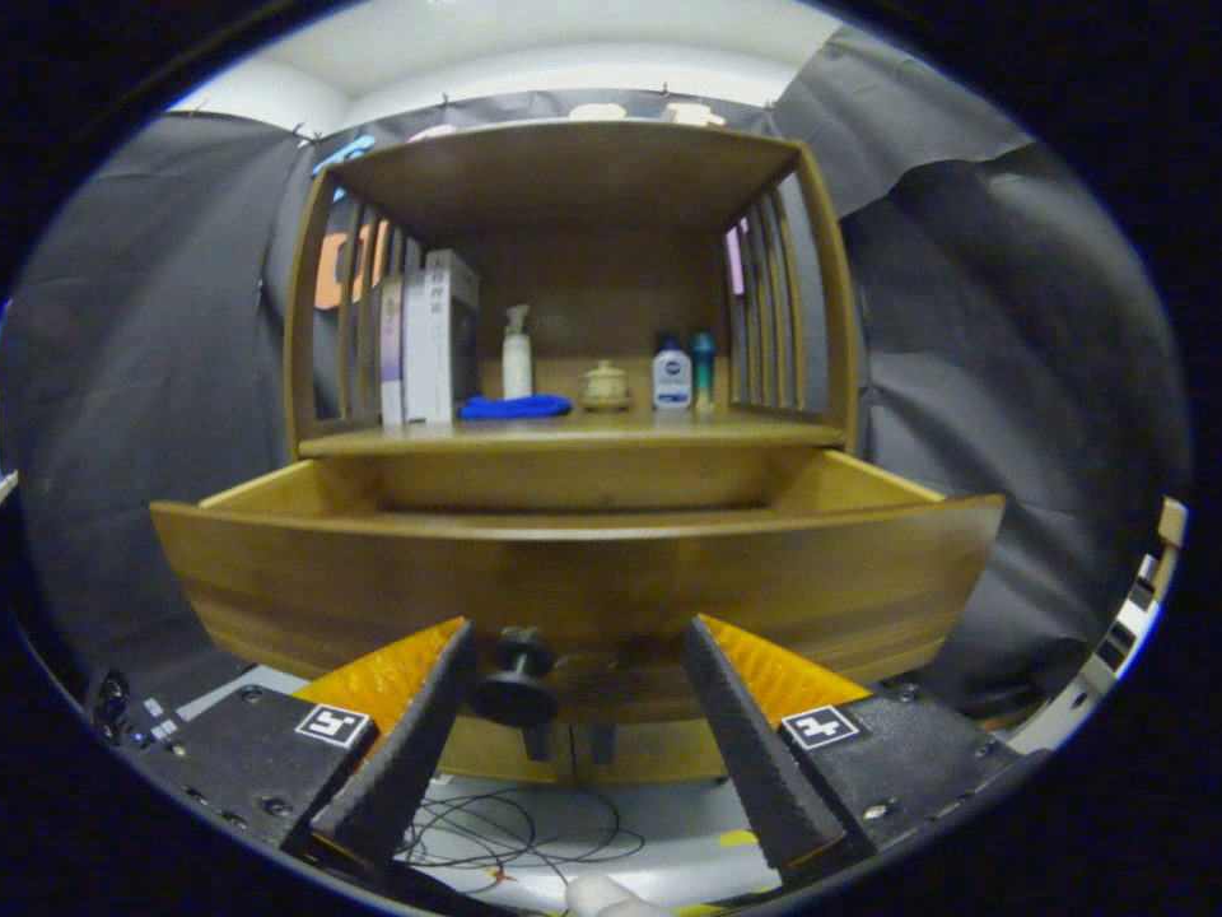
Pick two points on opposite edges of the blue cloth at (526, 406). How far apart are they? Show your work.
Physical span ~ 14.9 cm
Opposite edges: (461, 408), (571, 405)
Span in pixels = sqrt((571 - 461)**2 + (408 - 405)**2) = 110 px
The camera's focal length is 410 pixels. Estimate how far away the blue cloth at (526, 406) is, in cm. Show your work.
Depth = focal length * physical span / span in pixels = 410 * 14.9 / 110 = 55.5 cm
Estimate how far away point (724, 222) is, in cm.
53.3
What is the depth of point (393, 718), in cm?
7.0
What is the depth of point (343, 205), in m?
0.830
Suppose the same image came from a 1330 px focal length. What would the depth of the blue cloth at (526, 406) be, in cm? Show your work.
Depth = focal length * physical span / span in pixels = 1330 * 14.9 / 110 = 180.2 cm
